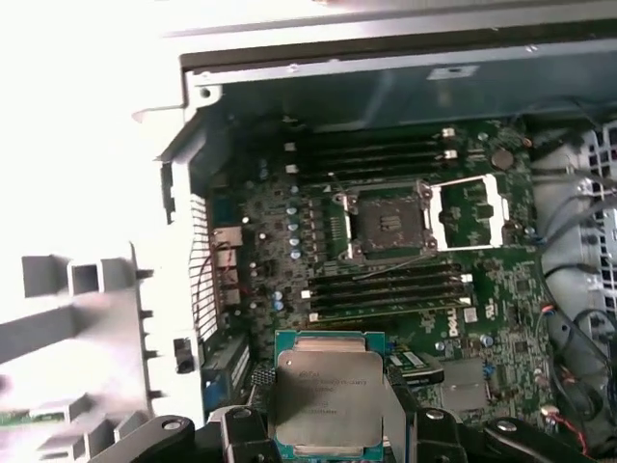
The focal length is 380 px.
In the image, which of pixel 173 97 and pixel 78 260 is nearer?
pixel 173 97

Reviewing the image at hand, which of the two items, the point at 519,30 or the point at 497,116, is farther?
the point at 497,116

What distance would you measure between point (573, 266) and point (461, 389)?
0.165 metres

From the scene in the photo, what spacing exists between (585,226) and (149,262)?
439 mm

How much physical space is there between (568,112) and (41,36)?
52.8 cm

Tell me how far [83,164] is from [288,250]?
225 millimetres

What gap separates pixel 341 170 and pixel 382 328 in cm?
15.4

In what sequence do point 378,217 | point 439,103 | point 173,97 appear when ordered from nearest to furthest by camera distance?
point 173,97
point 439,103
point 378,217

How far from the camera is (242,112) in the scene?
0.289 metres

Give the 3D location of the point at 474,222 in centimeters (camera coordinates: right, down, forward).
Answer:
(16.1, -1.3, 36.5)

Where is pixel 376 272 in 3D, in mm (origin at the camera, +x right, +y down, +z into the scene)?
(65, 34, 357)

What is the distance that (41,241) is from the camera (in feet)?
1.233

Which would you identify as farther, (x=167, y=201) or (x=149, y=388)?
(x=149, y=388)

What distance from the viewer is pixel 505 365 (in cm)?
36.2

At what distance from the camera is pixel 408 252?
1.185 feet

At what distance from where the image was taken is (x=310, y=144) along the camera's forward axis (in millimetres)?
363

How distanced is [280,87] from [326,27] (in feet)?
0.163

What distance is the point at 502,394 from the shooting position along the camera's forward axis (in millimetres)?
361

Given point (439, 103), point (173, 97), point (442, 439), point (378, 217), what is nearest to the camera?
point (442, 439)

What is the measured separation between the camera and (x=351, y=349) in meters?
0.153

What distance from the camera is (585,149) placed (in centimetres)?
37.7

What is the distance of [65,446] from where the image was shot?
34.3 centimetres

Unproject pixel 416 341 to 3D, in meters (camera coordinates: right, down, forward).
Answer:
(0.104, 0.101, 0.361)
